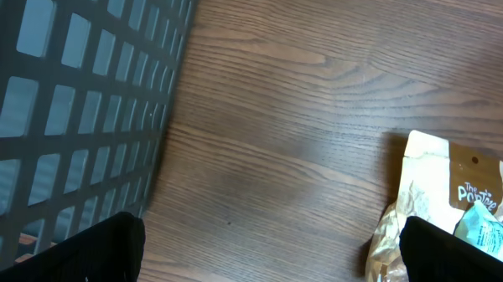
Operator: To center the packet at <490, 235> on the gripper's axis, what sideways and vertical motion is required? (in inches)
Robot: 7.7 in to the right and 4.4 in down.
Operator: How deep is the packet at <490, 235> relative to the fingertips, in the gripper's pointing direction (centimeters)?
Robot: 10.2 cm.
